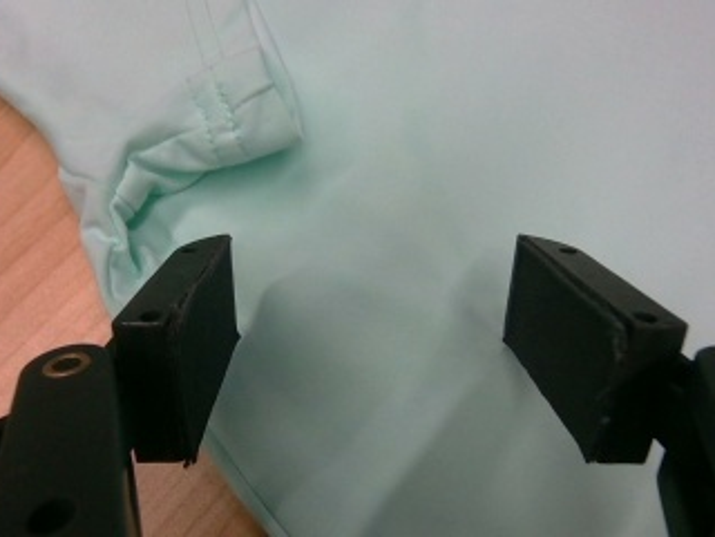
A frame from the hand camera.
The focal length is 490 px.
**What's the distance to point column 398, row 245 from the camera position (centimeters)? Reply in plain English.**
10.4 cm or so.

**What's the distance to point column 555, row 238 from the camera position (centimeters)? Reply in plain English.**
10.8 cm or so.

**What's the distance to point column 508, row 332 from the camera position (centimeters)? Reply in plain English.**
9.5 cm or so.

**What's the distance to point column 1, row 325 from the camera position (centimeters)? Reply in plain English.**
10.9 cm or so.

